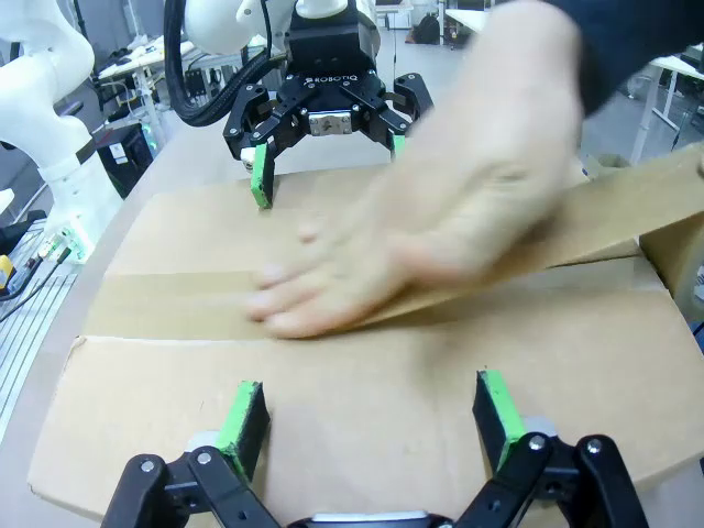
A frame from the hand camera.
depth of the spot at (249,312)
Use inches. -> 7.7
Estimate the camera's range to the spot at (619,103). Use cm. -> 270.1
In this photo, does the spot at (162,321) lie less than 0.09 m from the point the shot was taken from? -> no
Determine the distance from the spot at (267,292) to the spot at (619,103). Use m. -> 3.755
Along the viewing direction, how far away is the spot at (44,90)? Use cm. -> 42.9
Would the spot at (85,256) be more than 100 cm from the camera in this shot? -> no
